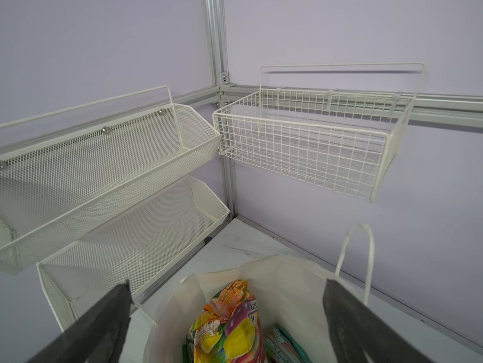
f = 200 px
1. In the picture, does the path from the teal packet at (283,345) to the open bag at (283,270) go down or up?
Up.
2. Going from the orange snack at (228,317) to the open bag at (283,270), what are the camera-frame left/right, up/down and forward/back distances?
Right 0.075 metres; up 0.042 metres; forward 0.027 metres.
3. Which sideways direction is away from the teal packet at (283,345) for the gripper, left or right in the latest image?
Left.
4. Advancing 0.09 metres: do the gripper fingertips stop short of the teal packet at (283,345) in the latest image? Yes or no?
Yes.
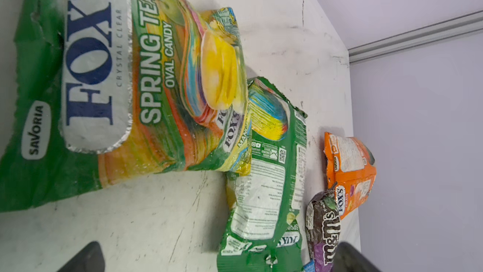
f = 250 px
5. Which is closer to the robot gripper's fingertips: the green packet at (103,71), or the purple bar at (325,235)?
The green packet.
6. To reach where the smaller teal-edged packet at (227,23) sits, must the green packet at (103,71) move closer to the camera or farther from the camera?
Farther.
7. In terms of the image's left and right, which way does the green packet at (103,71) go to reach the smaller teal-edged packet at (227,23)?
Right.
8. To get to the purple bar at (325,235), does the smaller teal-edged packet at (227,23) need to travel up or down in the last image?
Down.
